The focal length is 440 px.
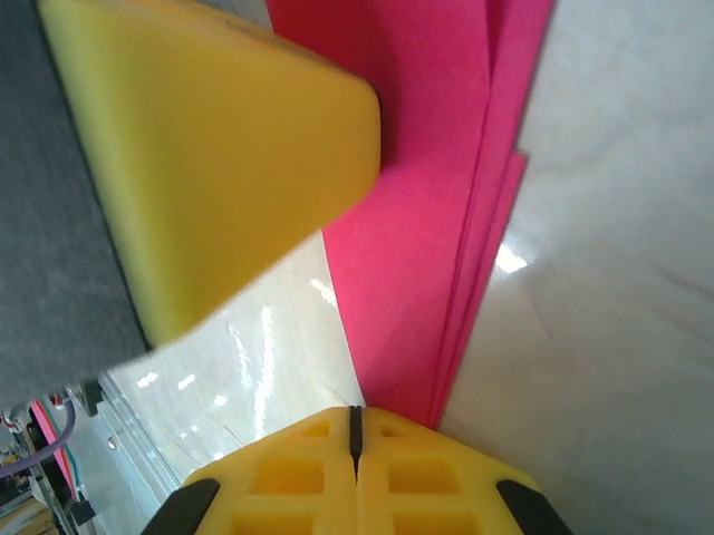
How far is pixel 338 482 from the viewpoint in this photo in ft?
0.208

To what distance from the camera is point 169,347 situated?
0.174 m

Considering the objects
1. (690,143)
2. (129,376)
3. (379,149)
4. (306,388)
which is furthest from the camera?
(129,376)

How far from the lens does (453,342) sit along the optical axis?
0.231 feet

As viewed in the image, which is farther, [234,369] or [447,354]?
[234,369]

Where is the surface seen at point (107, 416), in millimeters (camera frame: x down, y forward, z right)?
(109, 320, -180)

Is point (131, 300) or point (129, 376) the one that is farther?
point (129, 376)

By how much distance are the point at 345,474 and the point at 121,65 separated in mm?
59

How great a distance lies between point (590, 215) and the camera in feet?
0.167

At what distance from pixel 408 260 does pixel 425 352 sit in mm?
17

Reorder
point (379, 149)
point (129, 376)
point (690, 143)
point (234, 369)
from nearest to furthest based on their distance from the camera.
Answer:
point (690, 143) < point (379, 149) < point (234, 369) < point (129, 376)

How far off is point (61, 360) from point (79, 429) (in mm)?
500

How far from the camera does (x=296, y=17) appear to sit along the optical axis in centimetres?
7.0

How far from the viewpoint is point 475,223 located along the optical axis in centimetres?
6.0

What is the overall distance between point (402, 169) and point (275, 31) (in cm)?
3.4

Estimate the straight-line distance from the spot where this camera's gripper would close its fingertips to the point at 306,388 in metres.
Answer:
0.021

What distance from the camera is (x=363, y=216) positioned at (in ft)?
0.244

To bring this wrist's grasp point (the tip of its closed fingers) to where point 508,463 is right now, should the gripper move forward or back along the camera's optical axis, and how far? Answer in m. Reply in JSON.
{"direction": "back", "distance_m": 0.021}

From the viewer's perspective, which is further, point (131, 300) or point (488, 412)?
point (488, 412)

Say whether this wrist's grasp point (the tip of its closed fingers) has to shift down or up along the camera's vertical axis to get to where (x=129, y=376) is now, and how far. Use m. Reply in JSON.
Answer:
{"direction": "down", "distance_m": 0.023}

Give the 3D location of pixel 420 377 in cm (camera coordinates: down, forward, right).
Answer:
(1.9, 7.8, 1.2)

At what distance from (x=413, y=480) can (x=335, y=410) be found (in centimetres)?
2.2

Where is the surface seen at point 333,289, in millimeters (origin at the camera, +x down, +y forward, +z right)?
(4, 89, -4)

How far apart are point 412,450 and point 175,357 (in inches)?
5.05

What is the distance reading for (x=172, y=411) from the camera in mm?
201

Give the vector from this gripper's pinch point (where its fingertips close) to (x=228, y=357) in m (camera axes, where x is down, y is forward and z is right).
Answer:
(-0.008, 0.043, -0.040)

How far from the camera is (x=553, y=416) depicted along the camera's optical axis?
0.063 meters
